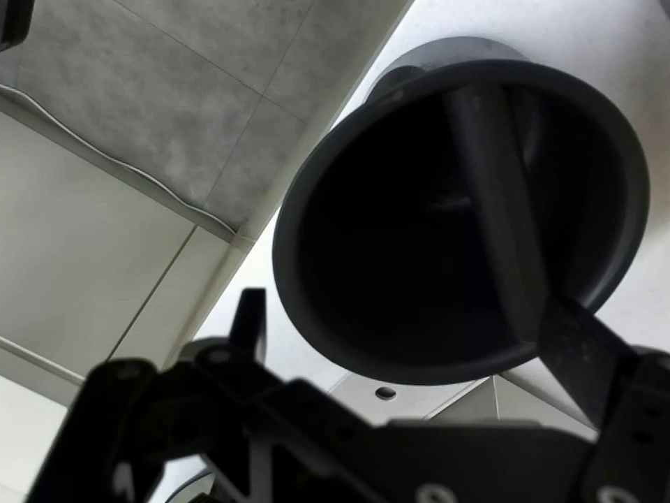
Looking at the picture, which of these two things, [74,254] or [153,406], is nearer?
[153,406]

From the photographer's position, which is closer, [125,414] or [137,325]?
[125,414]

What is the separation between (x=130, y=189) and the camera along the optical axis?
1409 mm

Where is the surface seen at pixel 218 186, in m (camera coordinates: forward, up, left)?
(1.468, 0.189, 0.338)

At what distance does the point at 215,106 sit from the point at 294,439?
134.9cm

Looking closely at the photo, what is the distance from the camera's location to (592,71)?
33.4 cm

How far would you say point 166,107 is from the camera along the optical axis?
1348 mm

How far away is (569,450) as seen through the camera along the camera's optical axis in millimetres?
92

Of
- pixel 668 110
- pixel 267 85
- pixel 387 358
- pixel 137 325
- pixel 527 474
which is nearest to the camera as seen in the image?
pixel 527 474

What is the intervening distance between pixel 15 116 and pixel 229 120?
58.8cm

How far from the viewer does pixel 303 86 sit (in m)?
1.277

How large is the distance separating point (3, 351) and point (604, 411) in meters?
1.064

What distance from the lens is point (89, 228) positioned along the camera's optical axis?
4.049ft

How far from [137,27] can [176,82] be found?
15.3cm

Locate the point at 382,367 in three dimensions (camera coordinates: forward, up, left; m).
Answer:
(0.283, -0.064, -0.026)

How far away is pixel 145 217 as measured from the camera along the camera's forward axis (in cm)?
136.2

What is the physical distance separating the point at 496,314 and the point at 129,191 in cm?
130.1

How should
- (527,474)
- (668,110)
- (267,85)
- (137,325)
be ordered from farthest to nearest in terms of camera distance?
(267,85) → (137,325) → (668,110) → (527,474)

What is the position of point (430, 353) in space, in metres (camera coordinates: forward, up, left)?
(0.293, -0.058, -0.054)

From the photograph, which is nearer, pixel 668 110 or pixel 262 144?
pixel 668 110

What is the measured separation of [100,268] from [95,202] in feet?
0.743

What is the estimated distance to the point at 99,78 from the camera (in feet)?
4.332

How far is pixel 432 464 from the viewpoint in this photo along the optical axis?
0.257ft
